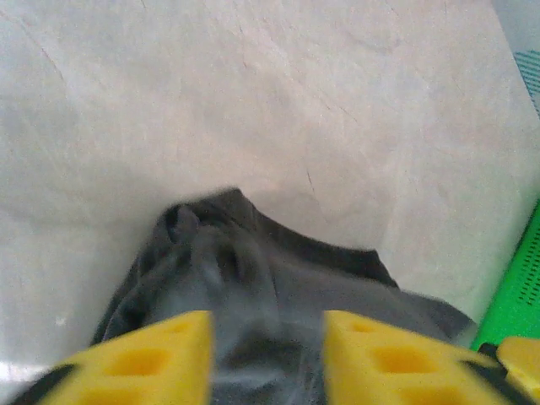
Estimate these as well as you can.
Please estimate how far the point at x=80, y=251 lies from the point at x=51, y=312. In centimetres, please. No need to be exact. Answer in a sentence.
The 3D distance between the point at x=80, y=251 and the point at x=51, y=312 comes to 3 cm.

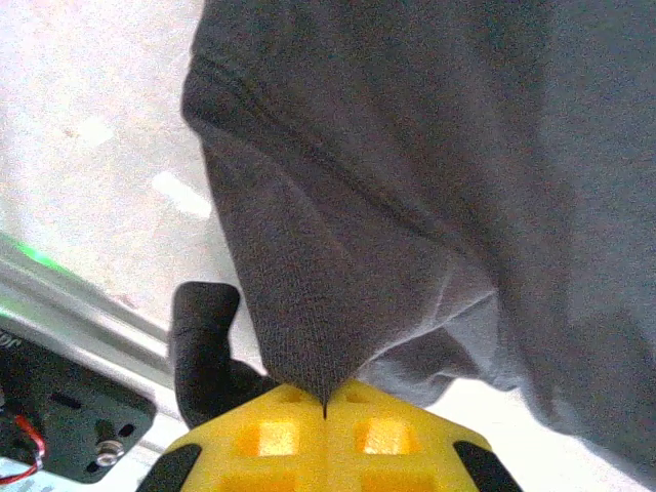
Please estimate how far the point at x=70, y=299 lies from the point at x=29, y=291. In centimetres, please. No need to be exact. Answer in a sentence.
The 3D distance between the point at x=70, y=299 and the point at x=29, y=291 comes to 2 cm.

